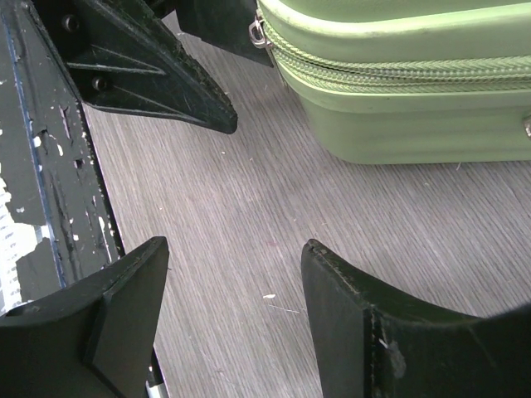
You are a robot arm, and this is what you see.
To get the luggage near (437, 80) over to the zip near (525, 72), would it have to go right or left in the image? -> Right.
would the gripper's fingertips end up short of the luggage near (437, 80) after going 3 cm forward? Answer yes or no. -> No.
